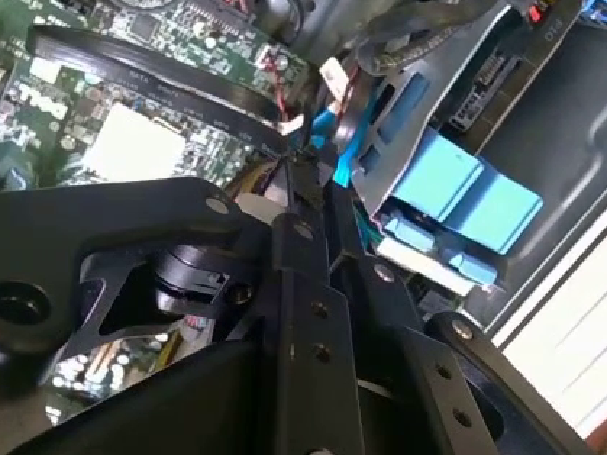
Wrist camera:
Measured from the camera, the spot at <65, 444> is 2.4in away.
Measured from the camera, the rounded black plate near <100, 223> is 3.4in away.
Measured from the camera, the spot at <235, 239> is 4.3in away.
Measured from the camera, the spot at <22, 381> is 2.6in away.
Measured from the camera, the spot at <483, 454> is 3.0in away.
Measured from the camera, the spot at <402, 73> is 9.8in away.
